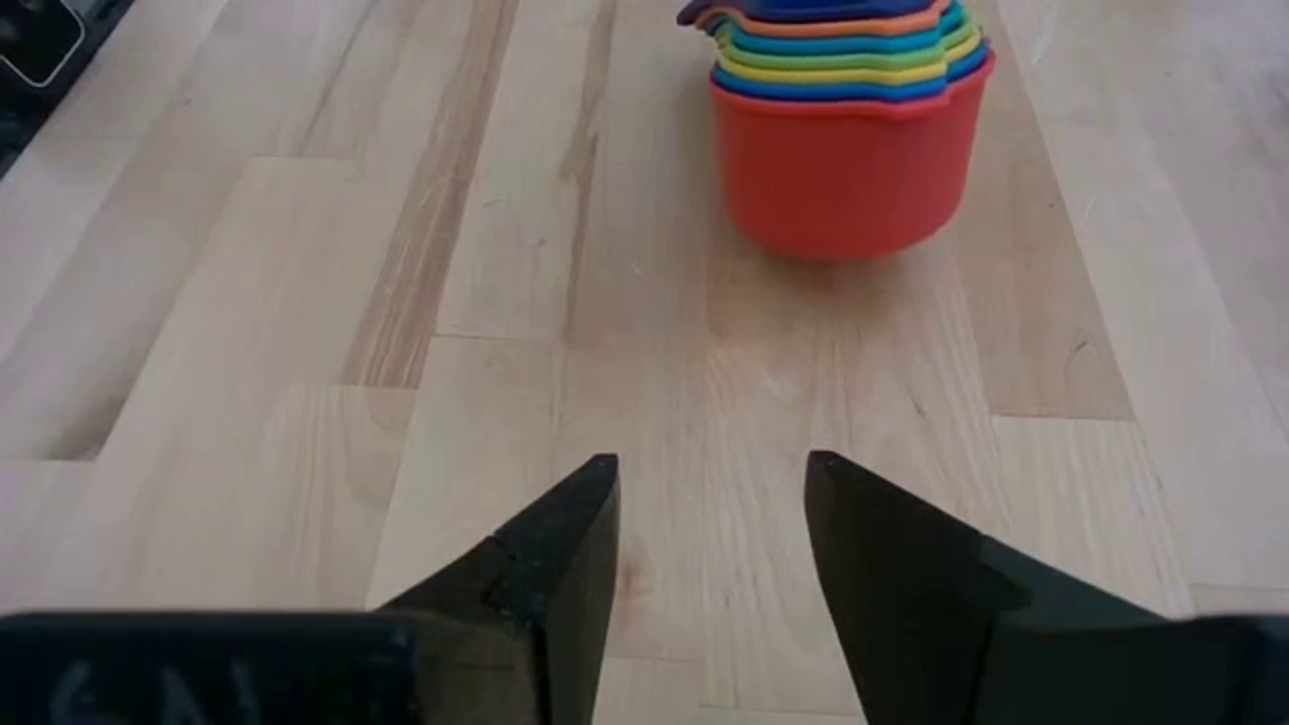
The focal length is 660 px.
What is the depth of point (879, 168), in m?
0.190
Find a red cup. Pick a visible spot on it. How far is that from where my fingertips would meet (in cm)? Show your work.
Where the fingertips would meet: at (712, 481), depth ~ 10.9 cm
Red cup: at (842, 172), depth ~ 19.1 cm
Forward = object depth - fingertip depth = 19.1 - 10.9 = 8.2 cm
Right of the fingertips ~ 4.6 cm
Down from the fingertips ~ -7.6 cm
Total distance = sqrt(forward**2 + right**2 + down**2) = sqrt(8.2**2 + 4.6**2 + (-7.6)**2) = 12.1 cm
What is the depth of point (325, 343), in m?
0.222
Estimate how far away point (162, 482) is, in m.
0.199
